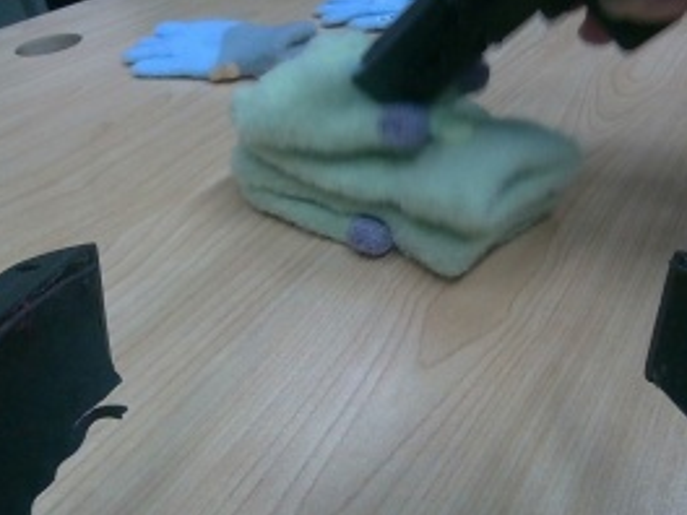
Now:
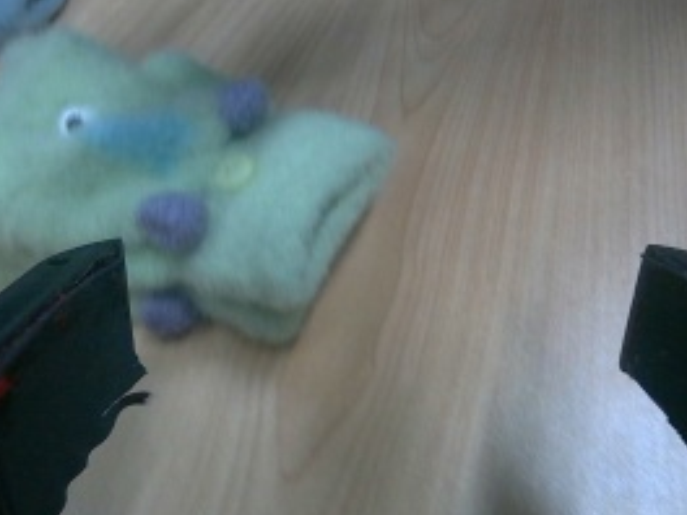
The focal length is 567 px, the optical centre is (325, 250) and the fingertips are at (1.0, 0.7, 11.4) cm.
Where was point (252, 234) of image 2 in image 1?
[459, 169]
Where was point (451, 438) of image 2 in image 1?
[565, 371]
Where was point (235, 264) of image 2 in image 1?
[440, 186]
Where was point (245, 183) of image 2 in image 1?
[460, 137]
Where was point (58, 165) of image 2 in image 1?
[329, 86]
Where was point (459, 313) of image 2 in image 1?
[590, 294]
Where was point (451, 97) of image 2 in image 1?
[613, 157]
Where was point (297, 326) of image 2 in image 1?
[466, 267]
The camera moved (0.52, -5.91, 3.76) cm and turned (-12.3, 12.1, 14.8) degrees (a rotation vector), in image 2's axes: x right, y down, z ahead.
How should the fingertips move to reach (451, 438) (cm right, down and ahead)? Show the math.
Match in image 1: (565, 371)
Lens distortion: small
With the camera's turn undone = (565, 371) rotated by (12.3, -12.1, -14.8) degrees = (438, 199)
Parallax in y = 199 − 438 = -239 px
Pixels from centre = 199 − 250 = -51 px
Depth = (focal length × move down − pixels from centre × move ahead) ÷ parallax = (567 × (-5.91) − (-51) × 3.76) ÷ (-239) = (-3350.97 − (-191.76)) ÷ (-239) = -3159.21 ÷ (-239) = 13.2 cm
Right of the camera = (x − centre x) × depth ÷ focal length = (451 − 325) × 13.2 ÷ 567 = 2.9 cm
Down from the camera = (y − centre y) × depth ÷ focal length = (438 − 250) × 13.2 ÷ 567 = 4.4 cm
From the fingertips = (right, down, depth) − fingertips = (2.9, 4.4, 13.2) − (1.0, 0.7, 11.4) = (1.9, 3.7, 1.8) cm
Would the fingertips close on that exact spot? no
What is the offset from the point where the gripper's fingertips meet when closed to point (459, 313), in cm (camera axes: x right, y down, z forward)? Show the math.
Match in image 1: (590, 294)
Lens distortion: small
With the camera's turn undone = (590, 294) rotated by (12.3, -12.1, -14.8) degrees = (446, 123)
Parallax in y = 123 − 313 = -190 px
Pixels from centre = 123 − 250 = -127 px
Depth = (focal length × move down − pixels from centre × move ahead) ÷ parallax = (567 × (-5.91) − (-127) × 3.76) ÷ (-190) = (-3350.97 − (-477.52)) ÷ (-190) = -2873.45 ÷ (-190) = 15.1 cm
Right of the camera = (x − centre x) × depth ÷ focal length = (459 − 325) × 15.1 ÷ 567 = 3.6 cm
Down from the camera = (y − centre y) × depth ÷ focal length = (313 − 250) × 15.1 ÷ 567 = 1.7 cm
From the fingertips = (right, down, depth) − fingertips = (3.6, 1.7, 15.1) − (1.0, 0.7, 11.4) = (2.6, 1.0, 3.7) cm
Would the fingertips close on that exact spot? no
